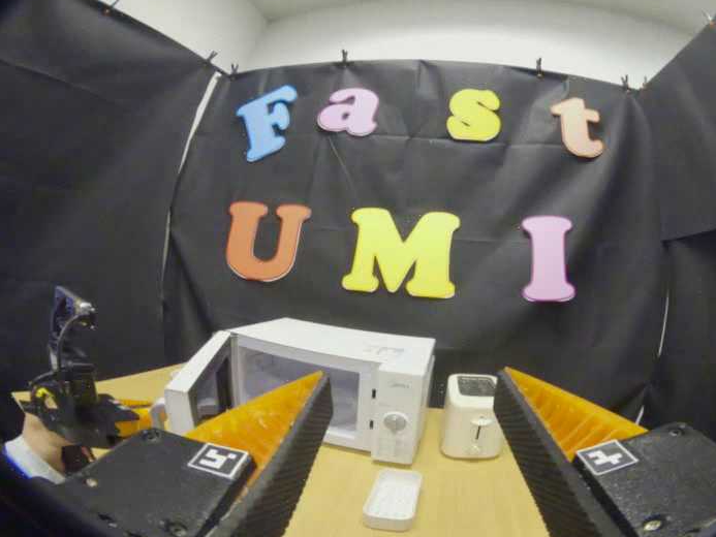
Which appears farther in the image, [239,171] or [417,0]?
[417,0]

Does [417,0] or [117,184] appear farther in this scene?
[417,0]

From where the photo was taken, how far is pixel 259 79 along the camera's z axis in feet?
3.994

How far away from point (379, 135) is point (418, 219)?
1.286 feet

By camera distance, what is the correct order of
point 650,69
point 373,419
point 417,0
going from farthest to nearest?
point 417,0
point 650,69
point 373,419

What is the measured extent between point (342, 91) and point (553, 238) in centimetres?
101.6

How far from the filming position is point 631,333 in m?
0.813

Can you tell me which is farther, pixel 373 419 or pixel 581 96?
pixel 581 96

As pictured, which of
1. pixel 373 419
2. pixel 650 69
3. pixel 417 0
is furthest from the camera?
pixel 417 0

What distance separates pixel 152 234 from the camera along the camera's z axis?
1.071 m

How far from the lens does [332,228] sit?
43.56 inches

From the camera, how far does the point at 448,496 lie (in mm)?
424

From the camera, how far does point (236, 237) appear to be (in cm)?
113.3

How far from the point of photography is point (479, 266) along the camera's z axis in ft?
3.264

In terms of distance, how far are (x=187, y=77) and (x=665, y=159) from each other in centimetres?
200.2

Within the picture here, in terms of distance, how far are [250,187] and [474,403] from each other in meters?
1.065

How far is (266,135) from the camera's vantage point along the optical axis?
3.844ft

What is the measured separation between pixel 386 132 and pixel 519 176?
50.8 cm

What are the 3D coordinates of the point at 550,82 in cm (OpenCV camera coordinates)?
(77.8, -87.9, 100.1)

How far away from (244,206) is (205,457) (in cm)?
117.3

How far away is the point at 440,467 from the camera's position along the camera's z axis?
538 mm

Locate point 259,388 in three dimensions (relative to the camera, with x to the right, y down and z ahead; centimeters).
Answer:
(-22.3, 30.3, 67.4)

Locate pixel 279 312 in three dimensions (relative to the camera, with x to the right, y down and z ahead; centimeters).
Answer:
(-26.7, 16.9, 109.4)
